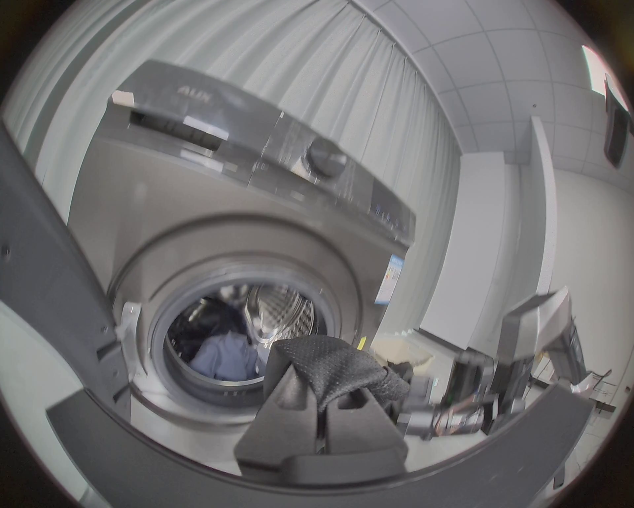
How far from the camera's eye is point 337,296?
1.008ft

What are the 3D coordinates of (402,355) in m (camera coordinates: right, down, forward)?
(0.492, 0.585, 0.841)

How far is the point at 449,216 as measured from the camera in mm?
1908

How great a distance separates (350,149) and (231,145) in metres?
0.92

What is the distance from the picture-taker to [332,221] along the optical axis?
25.4 cm

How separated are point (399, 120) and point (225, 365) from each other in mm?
1754

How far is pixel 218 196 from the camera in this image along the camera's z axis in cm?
17.0

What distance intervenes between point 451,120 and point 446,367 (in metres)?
3.01

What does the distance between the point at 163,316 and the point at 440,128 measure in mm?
2735

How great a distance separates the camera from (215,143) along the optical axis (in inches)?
5.96

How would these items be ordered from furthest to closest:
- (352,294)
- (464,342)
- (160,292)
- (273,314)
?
(464,342) > (273,314) > (352,294) > (160,292)

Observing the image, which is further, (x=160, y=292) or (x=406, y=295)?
(x=406, y=295)

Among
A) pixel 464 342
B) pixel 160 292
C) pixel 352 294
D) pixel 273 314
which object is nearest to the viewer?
pixel 160 292

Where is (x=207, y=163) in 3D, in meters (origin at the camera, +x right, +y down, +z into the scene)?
(-0.119, -0.098, 0.155)

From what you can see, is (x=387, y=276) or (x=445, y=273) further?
(x=445, y=273)

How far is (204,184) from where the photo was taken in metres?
0.16

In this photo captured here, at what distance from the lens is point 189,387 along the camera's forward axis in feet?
0.71

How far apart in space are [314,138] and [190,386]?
0.46m

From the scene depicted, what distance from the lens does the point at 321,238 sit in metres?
0.26

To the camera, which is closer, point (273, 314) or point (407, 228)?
point (407, 228)

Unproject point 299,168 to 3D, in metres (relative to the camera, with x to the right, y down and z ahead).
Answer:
(-0.022, -0.108, 0.203)

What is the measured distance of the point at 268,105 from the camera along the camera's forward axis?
6.86 inches

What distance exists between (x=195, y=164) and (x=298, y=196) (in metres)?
0.13
